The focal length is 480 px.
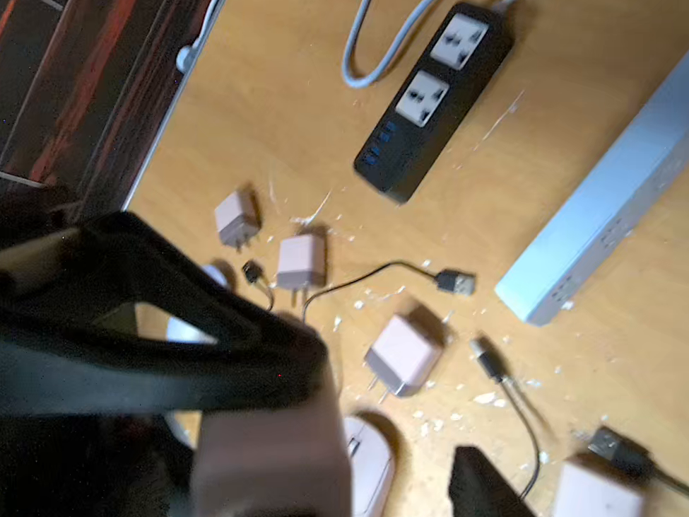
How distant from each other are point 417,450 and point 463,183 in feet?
0.630

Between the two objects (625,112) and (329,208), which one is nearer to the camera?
(625,112)

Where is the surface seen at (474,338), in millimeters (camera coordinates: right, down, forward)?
(92, 52, 364)

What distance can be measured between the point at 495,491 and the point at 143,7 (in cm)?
72.5

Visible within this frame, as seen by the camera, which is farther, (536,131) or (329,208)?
(329,208)

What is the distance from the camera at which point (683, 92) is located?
0.902 ft

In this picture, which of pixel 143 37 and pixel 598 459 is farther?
pixel 143 37

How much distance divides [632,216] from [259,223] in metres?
0.333

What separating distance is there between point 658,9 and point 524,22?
3.39 inches

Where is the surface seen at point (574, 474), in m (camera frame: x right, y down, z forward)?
(0.127, 0.111, 0.296)

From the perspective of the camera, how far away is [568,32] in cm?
35.7

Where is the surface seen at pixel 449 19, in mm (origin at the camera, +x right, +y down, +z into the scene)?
(84, -182, 380)

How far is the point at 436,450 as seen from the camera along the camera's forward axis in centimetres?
36.7

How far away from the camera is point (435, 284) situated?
1.256 feet

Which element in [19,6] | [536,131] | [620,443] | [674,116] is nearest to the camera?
[674,116]

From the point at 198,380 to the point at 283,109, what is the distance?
46.7cm

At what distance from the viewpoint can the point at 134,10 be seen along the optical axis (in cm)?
61.7

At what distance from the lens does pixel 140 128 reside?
71.0 cm

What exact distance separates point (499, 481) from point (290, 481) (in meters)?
0.038

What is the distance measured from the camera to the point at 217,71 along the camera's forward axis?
598mm

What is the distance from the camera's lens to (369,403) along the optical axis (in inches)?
15.85

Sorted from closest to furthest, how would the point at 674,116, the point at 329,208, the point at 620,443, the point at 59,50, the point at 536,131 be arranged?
the point at 674,116
the point at 620,443
the point at 536,131
the point at 329,208
the point at 59,50

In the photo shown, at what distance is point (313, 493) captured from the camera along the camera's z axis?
76 millimetres
